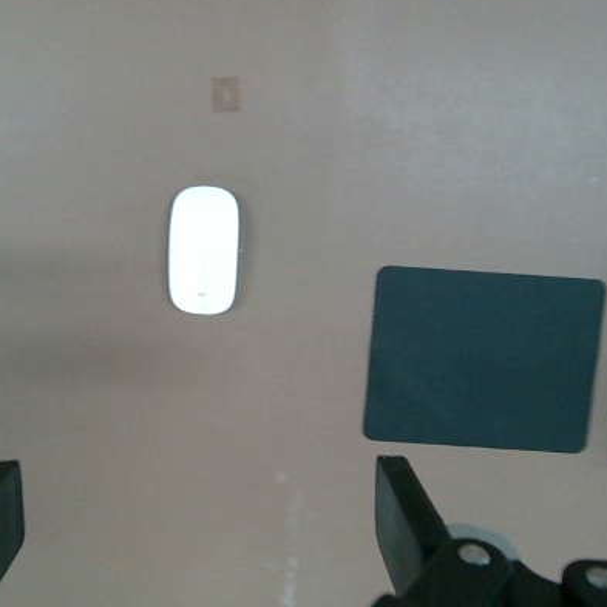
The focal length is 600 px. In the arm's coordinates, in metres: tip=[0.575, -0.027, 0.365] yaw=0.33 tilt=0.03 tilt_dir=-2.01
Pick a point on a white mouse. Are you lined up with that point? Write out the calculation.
White mouse: at (206, 212)
Spot straight below the gripper: (237, 267)
Offset right in the picture ≈ -0.026 m
Offset up in the picture ≈ 0.049 m
Picture right, in the arm's axes = (cos(yaw), sin(yaw)) = (cos(0.33), sin(0.33)) = (0.946, 0.324)
Picture up, in the arm's axes = (-sin(yaw), cos(yaw)) = (-0.324, 0.946)
Move = offset right × picture right + offset up × picture up = -0.026 × (0.946, 0.324) + 0.049 × (-0.324, 0.946) = (-0.040, 0.038) m
Target = tip + move = (0.575, -0.027) + (-0.040, 0.038) = (0.535, 0.011) m
Length of the move = √((-0.040)² + 0.038²) = 0.055 m
Lined up (within 0.02 m)? 0.055 ≥ 0.02, so no
